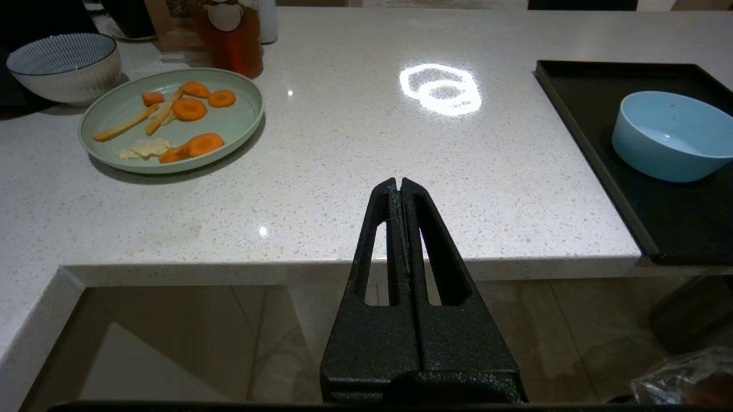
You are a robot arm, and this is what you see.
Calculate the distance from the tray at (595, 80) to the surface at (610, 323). 0.999m
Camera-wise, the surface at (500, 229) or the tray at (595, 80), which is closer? the surface at (500, 229)
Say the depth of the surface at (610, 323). 1.230m
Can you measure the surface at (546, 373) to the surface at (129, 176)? 1.191m
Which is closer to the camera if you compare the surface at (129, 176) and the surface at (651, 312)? the surface at (129, 176)
